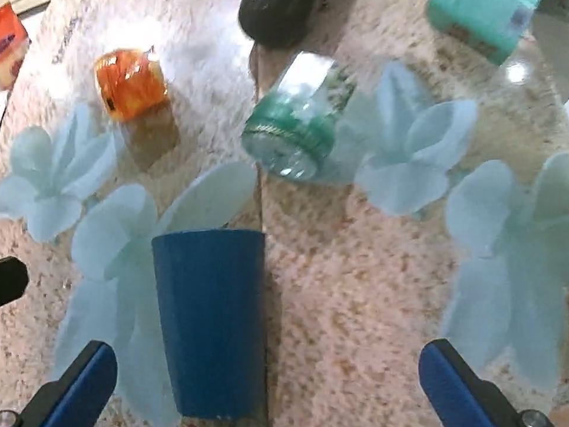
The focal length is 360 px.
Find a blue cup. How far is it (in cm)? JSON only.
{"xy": [208, 275], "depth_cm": 20.5}
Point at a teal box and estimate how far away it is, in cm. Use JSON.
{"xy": [483, 0], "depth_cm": 22.9}
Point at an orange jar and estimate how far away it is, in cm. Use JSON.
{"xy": [130, 81], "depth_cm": 26.7}
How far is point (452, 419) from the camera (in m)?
0.087
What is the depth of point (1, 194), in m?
0.325
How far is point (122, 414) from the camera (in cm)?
26.1
